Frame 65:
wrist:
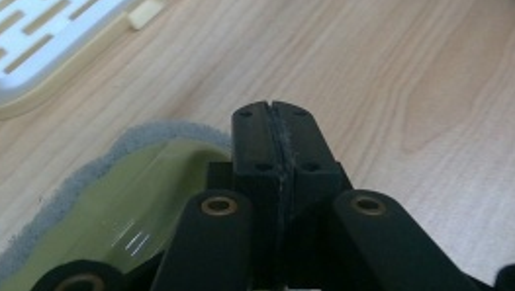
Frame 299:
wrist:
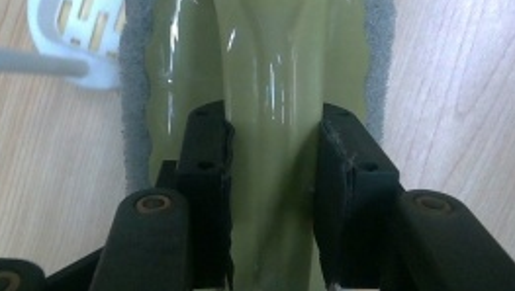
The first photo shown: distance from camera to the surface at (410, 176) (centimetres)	15.9
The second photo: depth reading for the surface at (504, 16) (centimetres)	17.9
